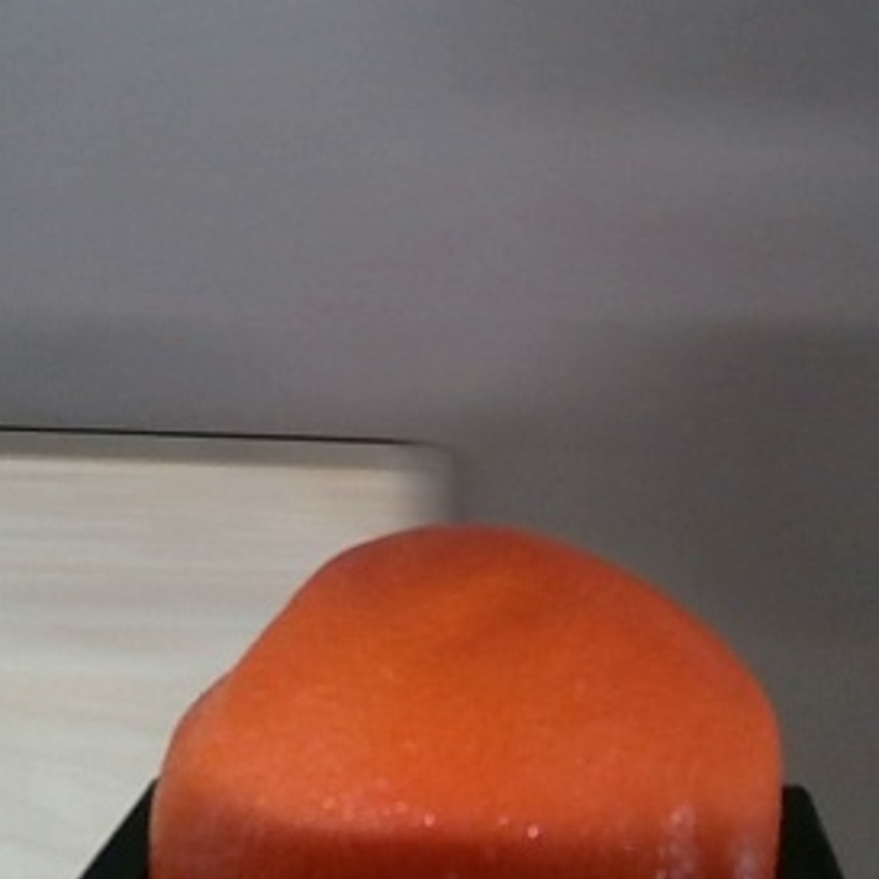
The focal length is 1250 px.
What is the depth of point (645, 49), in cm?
24.9
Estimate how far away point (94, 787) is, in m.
0.301
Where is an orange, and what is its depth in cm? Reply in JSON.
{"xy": [465, 835], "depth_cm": 12.1}
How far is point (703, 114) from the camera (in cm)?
25.3
